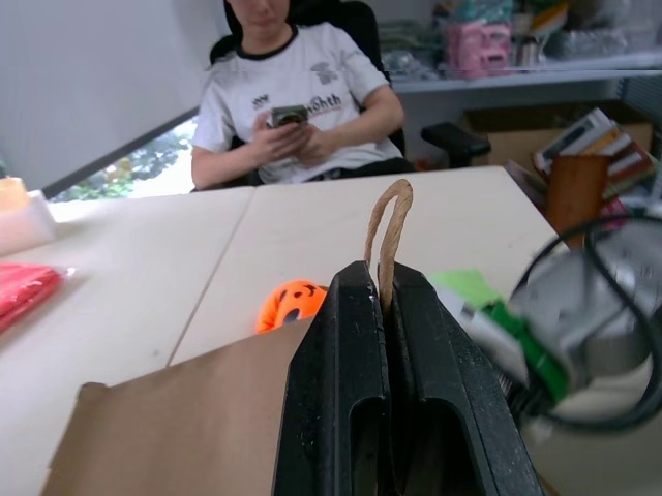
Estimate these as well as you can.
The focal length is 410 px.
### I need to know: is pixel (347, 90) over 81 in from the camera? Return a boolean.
false

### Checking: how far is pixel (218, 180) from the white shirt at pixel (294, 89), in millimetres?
299 mm

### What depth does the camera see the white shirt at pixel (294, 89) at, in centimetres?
102.9 cm

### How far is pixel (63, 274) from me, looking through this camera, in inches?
19.9 in

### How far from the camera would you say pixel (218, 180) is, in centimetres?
104.1 cm

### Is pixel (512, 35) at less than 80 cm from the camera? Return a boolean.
false

